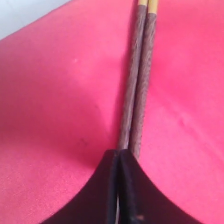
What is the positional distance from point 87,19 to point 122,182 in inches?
4.23

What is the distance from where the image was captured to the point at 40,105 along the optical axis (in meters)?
0.139

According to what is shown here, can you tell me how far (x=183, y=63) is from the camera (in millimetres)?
150

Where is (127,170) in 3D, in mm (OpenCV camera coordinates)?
(7, 24, 94)

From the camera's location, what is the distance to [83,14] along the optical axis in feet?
0.497

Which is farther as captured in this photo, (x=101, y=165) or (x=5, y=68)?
(x=5, y=68)

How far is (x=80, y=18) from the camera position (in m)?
0.151

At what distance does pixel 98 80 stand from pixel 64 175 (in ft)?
0.195

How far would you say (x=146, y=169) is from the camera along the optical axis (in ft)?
0.446

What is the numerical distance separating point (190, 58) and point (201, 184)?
0.079 meters

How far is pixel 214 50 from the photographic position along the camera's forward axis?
0.153 m

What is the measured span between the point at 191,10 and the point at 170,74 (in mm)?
50

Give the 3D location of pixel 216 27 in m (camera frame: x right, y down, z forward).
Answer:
(0.072, -0.059, 0.156)

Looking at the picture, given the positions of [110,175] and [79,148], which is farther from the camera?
[79,148]

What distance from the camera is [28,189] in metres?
0.129

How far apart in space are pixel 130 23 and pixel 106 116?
0.065 m

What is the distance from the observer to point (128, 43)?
0.493 ft

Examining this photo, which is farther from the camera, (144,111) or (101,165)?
(144,111)

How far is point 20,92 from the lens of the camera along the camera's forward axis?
5.49 inches

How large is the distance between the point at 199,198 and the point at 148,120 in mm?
53

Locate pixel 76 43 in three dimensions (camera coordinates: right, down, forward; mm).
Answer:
(-23, -44, 147)
